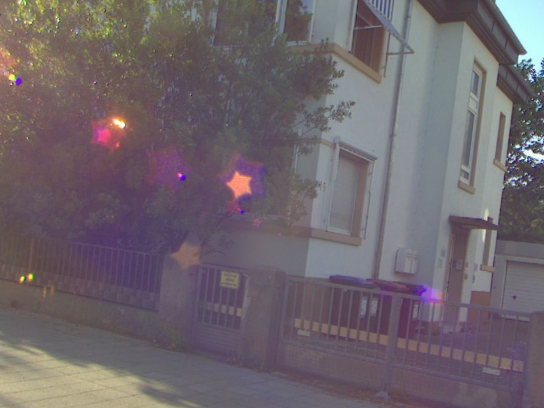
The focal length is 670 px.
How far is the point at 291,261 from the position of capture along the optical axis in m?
11.3

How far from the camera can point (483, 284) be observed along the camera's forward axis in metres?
19.4

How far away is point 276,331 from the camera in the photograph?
26.0 feet

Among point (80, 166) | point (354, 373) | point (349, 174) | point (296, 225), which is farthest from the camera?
point (349, 174)

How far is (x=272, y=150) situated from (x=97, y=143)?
304 centimetres

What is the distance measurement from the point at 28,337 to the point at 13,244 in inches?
128

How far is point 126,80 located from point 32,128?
5.86 feet

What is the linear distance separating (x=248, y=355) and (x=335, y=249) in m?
4.32

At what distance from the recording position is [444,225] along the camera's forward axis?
1472 cm

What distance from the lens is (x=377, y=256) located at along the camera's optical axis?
13266mm

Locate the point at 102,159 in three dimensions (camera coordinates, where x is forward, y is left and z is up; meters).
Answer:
(9.42, 2.33, 0.58)

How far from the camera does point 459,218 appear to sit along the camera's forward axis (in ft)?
48.5

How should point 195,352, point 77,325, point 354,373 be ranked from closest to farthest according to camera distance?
point 354,373 → point 195,352 → point 77,325

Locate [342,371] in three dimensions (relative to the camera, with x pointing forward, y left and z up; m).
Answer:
(7.40, -0.79, -1.82)

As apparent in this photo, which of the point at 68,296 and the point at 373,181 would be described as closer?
the point at 68,296

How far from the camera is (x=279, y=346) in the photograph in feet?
26.0

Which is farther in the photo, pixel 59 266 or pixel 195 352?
pixel 59 266

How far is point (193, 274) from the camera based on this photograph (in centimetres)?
869

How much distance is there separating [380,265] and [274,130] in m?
4.34

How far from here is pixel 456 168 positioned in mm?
15000

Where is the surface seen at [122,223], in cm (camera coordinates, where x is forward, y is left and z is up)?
(1091, 240, -31)

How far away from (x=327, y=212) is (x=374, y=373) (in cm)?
466
